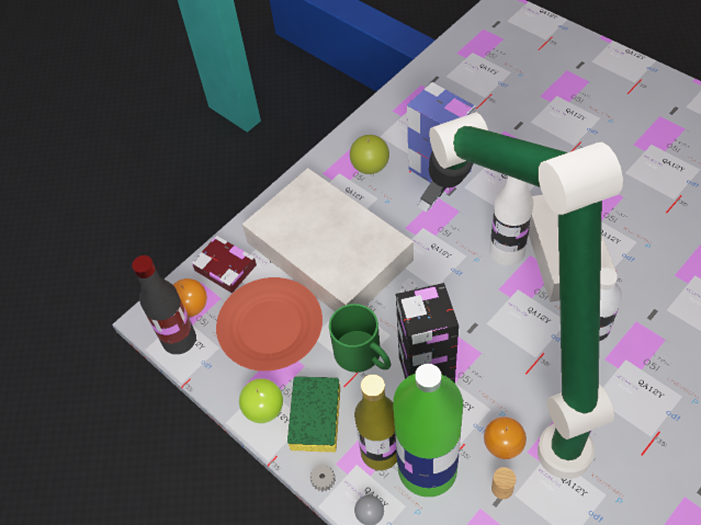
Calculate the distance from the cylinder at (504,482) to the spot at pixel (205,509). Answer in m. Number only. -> 1.06
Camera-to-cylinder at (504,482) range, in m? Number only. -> 1.23
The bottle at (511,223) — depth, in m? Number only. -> 1.38
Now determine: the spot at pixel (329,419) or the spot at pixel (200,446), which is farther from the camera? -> spot at pixel (200,446)
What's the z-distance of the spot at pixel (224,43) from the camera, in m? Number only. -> 2.43
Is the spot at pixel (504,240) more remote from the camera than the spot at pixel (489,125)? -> nope
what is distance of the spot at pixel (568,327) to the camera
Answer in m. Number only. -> 1.03
